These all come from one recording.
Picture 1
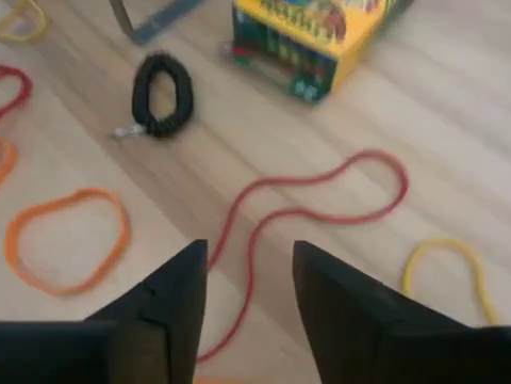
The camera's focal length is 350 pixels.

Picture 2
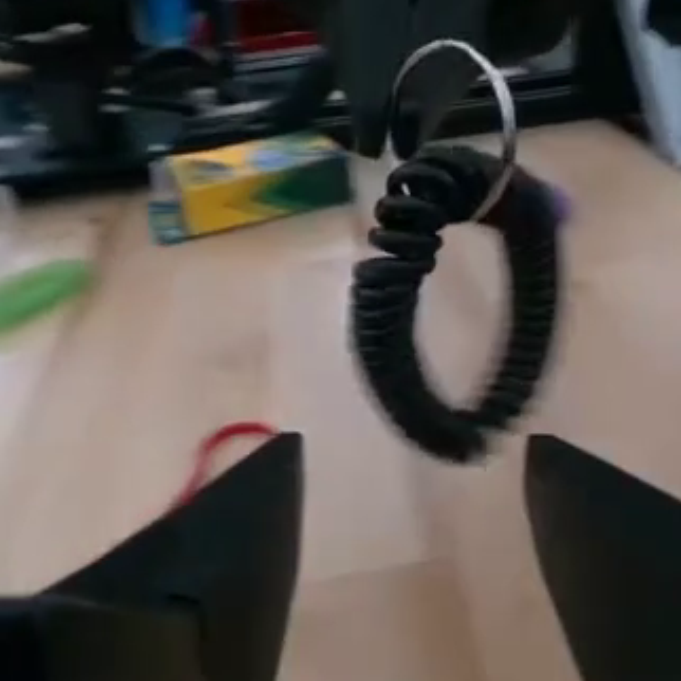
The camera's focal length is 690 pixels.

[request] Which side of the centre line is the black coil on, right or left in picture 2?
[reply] Right
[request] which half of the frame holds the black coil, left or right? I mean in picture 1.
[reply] Left
